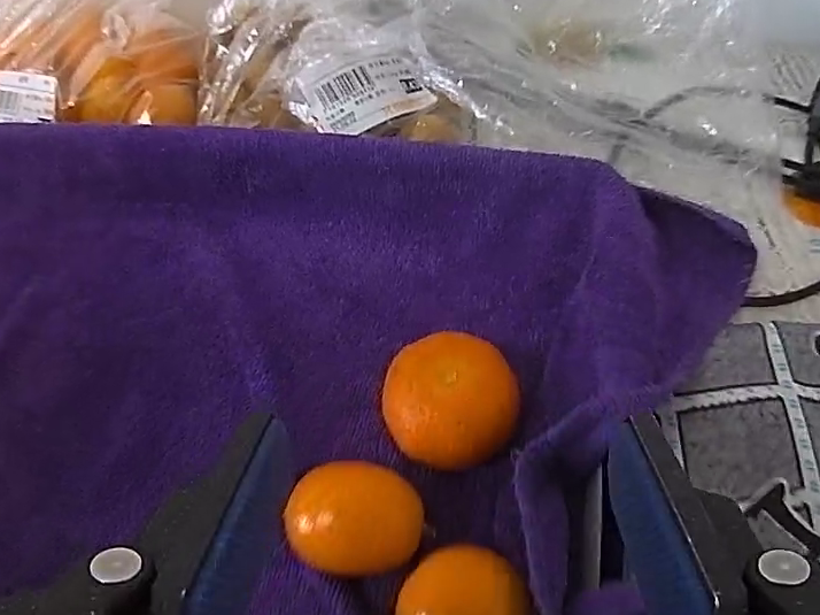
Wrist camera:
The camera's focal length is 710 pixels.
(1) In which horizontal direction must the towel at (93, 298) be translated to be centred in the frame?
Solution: right
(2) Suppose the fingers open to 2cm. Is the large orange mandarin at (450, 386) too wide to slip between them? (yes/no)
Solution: yes
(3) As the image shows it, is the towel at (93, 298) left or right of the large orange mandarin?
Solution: left
